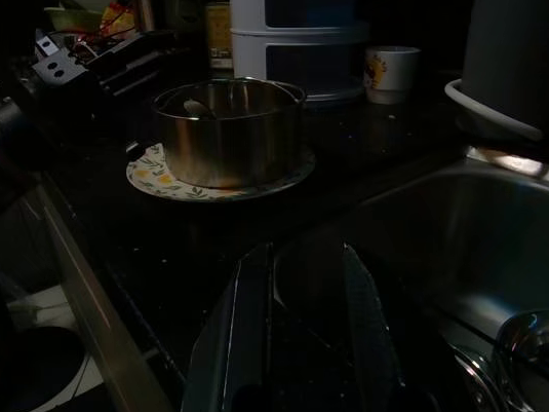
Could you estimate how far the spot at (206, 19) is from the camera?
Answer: 95.0 centimeters
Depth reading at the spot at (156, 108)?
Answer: 39.3 centimeters
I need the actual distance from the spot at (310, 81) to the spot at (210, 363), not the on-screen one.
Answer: 64.7 centimeters
